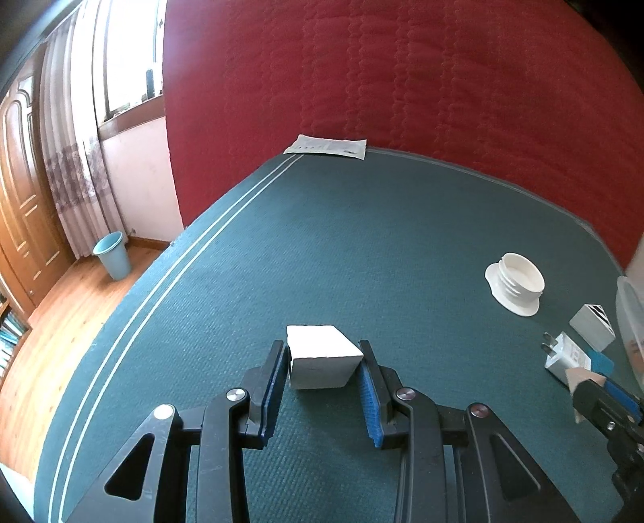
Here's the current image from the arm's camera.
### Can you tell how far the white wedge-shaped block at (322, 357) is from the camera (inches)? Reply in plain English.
The white wedge-shaped block at (322, 357) has a depth from the camera of 4.2 inches.

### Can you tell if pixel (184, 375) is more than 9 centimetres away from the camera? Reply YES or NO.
YES

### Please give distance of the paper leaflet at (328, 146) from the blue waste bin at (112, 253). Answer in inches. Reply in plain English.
The paper leaflet at (328, 146) and the blue waste bin at (112, 253) are 54.4 inches apart.

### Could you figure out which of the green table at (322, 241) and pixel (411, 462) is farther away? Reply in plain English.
Of the green table at (322, 241) and pixel (411, 462), the more remote from the camera is the green table at (322, 241).

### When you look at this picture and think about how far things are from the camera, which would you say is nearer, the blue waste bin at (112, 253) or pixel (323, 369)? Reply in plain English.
Comparing the blue waste bin at (112, 253) with pixel (323, 369), the nearer to the camera is pixel (323, 369).

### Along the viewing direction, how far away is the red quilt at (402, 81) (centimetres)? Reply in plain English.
The distance between the lens and the red quilt at (402, 81) is 36.8 centimetres.

